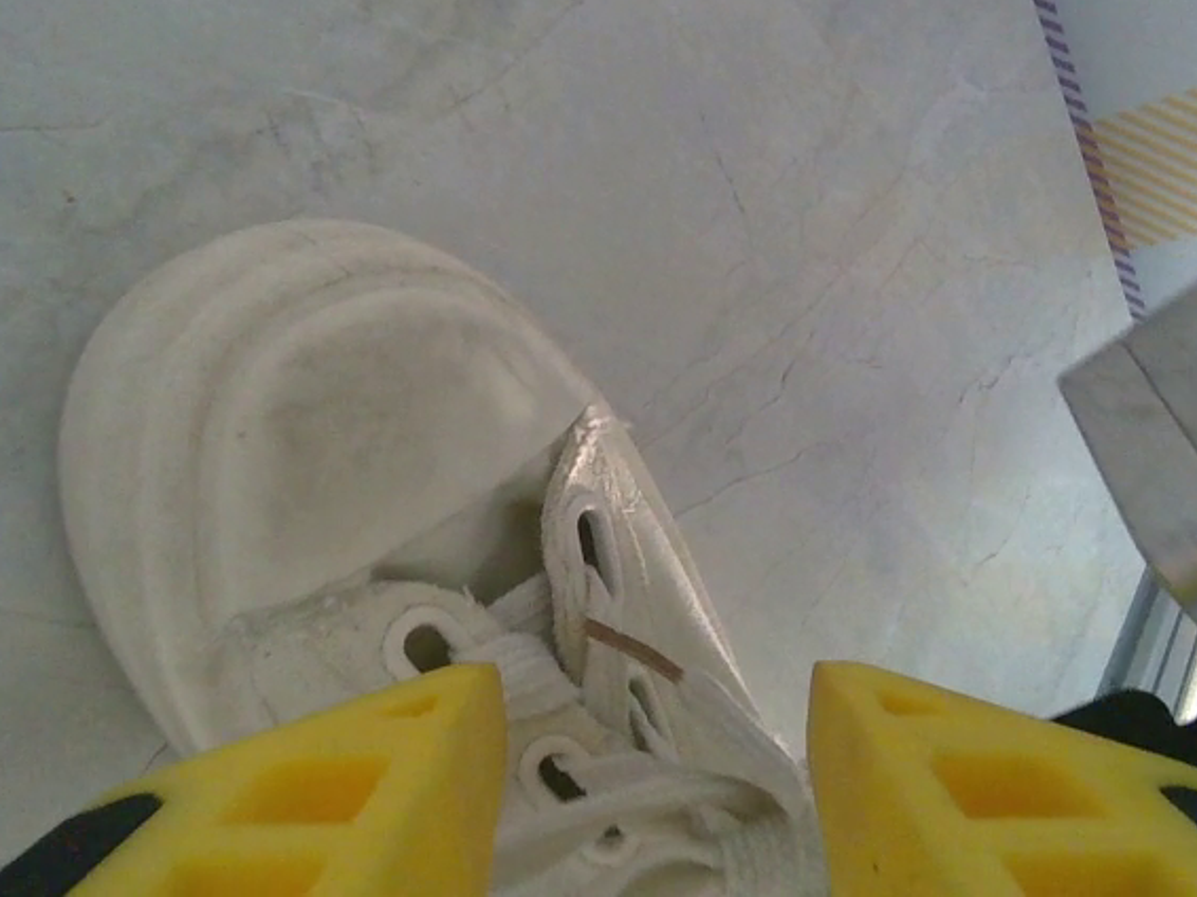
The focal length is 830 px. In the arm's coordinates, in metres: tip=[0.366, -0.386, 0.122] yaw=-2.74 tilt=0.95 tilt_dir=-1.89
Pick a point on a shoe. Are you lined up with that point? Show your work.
Shoe: at (345, 483)
Spot straight below the gripper: (319, 644)
Error right in the picture ~ -0.019 m, ignoring height (the point only appears right of the landing spot because of the viewpoint)
Error up in the picture ~ 0.028 m
Picture right, in the arm's axes = (cos(yaw), sin(yaw)) = (cos(-2.74), sin(-2.74)) = (-0.920, -0.391)
Picture up, in the arm's axes = (-sin(yaw), cos(yaw)) = (0.391, -0.920)
Move = error right * picture right + error up * picture up = -0.019 * (-0.920, -0.391) + 0.028 * (0.391, -0.920) = (0.028, -0.018) m
New position = tip + move = (0.366, -0.386) + (0.028, -0.018) = (0.394, -0.404) m
Length of the move = sqrt(0.028**2 + (-0.018)**2) = 0.033 m
Lined up (within 0.02 m)? 0.033 >= 0.02, so no
